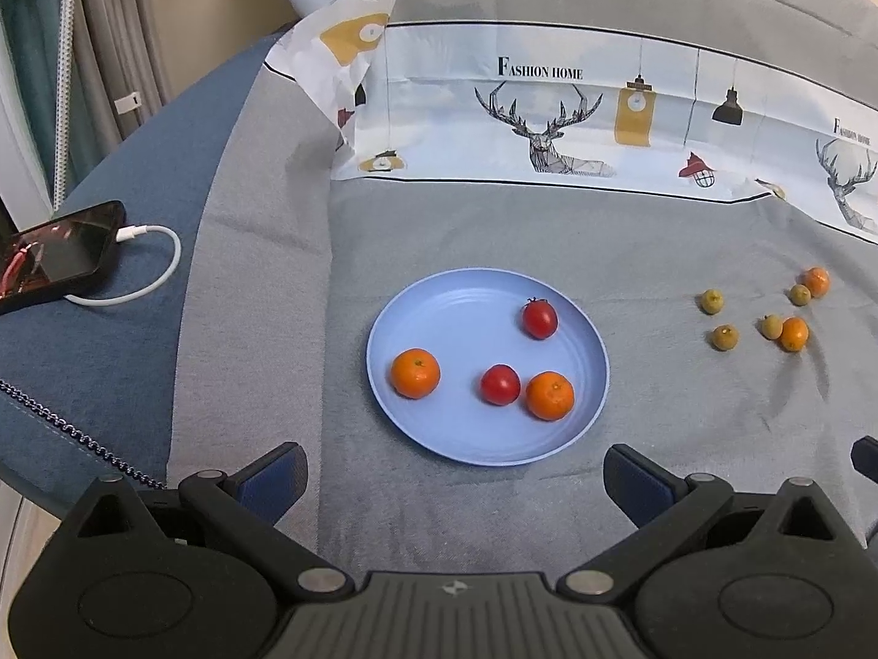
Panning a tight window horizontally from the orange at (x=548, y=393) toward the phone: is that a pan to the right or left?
Left.
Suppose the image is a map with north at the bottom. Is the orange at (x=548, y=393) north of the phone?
Yes.
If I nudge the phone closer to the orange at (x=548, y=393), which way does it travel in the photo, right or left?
Right.
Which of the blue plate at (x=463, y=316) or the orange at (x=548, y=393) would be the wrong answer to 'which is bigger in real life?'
The orange.
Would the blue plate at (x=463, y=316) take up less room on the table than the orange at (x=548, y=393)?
No.
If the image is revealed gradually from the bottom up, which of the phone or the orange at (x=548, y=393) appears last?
The phone.
